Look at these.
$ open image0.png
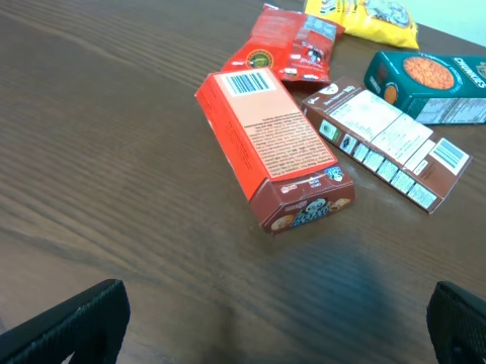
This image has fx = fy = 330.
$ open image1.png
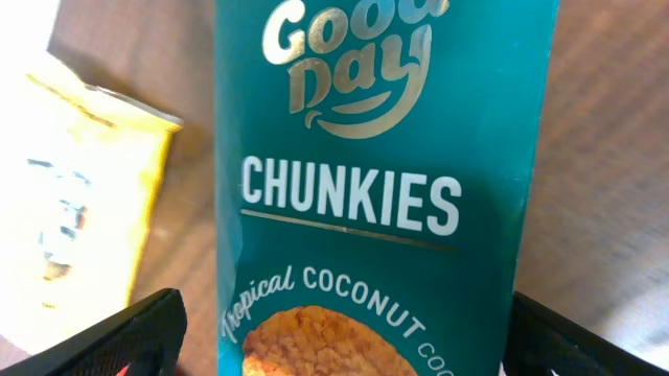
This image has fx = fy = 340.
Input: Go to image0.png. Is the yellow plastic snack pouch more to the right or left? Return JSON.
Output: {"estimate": "right"}
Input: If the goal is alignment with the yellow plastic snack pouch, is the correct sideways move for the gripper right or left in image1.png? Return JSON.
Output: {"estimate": "left"}
